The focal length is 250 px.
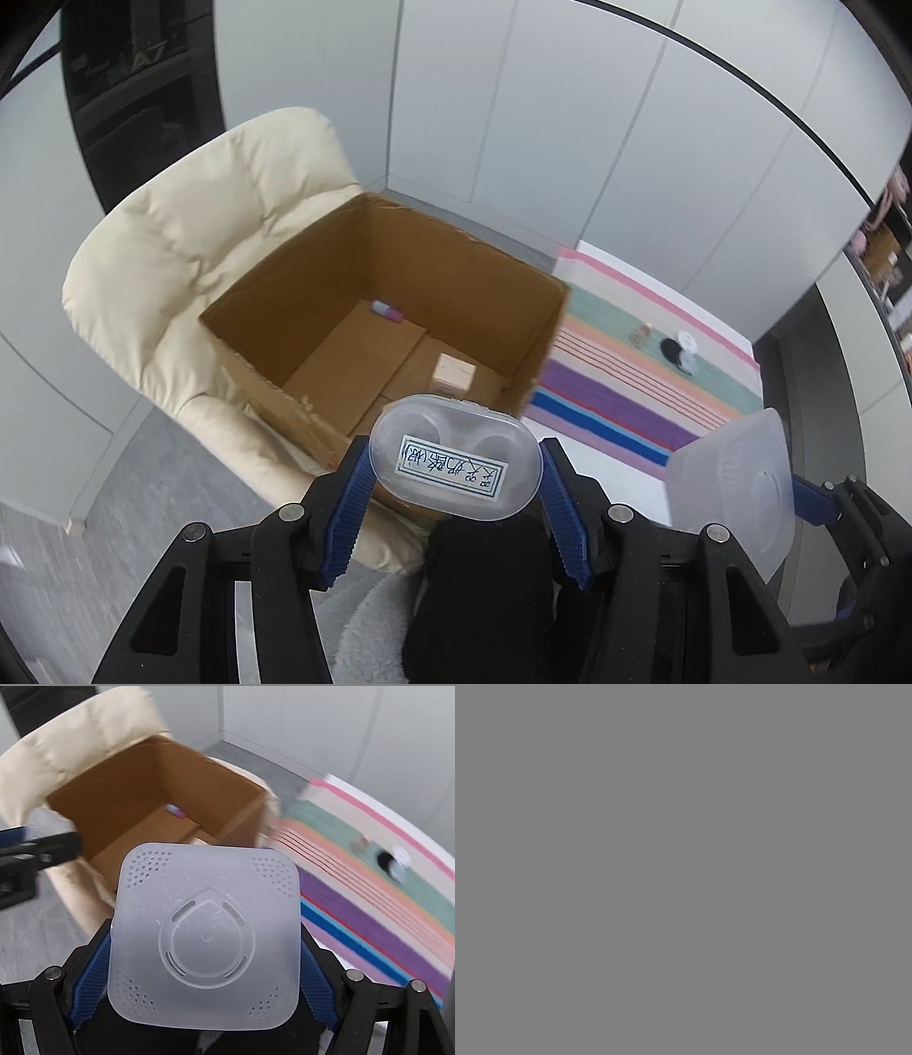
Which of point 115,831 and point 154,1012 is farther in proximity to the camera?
point 115,831

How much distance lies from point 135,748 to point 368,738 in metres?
1.017

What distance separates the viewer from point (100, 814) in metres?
0.481

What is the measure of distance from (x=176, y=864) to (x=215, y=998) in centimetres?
5.9

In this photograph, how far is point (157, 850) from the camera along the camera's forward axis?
105mm

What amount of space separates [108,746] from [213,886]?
63.9 cm

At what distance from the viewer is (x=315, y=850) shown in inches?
20.66

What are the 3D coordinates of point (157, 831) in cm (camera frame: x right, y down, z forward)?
(-17.1, -9.5, 58.4)

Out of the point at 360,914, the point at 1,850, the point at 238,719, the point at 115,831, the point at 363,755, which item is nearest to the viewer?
the point at 1,850

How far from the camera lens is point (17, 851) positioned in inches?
3.56

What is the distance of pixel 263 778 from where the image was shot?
4.349 feet

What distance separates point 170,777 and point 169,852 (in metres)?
0.484

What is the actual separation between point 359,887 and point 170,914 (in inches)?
19.32

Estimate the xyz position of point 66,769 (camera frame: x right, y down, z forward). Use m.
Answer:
(-0.394, -0.249, 0.483)

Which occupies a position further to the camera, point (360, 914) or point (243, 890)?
point (360, 914)

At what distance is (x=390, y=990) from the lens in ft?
0.230

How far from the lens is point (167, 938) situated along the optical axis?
9.6 centimetres

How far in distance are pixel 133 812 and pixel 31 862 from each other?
51.8 centimetres

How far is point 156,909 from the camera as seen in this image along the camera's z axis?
0.322 feet

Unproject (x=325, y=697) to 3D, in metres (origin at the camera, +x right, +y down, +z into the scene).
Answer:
(0.481, -0.784, 0.877)

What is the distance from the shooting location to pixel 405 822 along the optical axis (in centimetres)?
58.3

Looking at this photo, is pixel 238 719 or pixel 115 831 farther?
pixel 238 719

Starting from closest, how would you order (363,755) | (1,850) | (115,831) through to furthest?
(1,850)
(115,831)
(363,755)
